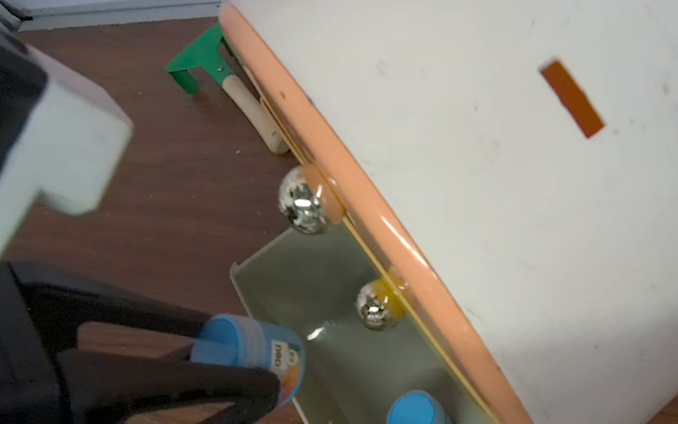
- Give me the range from the camera to pixel (115, 300).
(A) 0.24 metres (B) 0.14 metres
- A
- Looking at this photo, what's the depth of pixel (615, 25)?
(A) 0.24 metres (B) 0.38 metres (C) 0.15 metres
- C
- How far is pixel (136, 401) from me, looking through this camera?
(A) 0.40 metres (B) 0.04 metres (C) 0.19 metres (D) 0.09 metres
- C
- Depth estimate for pixel (504, 122), please.
(A) 0.04 metres (B) 0.15 metres (C) 0.08 metres
- B
- For the log: distance between pixel (73, 29) and pixel (504, 122)?
(A) 0.38 metres (B) 0.26 metres (C) 0.81 metres (D) 0.56 metres
- C
- Estimate depth: pixel (325, 6).
(A) 0.18 metres (B) 0.09 metres
- A
- I'd like the distance from the camera to pixel (391, 53).
(A) 0.29 metres (B) 0.16 metres
- B
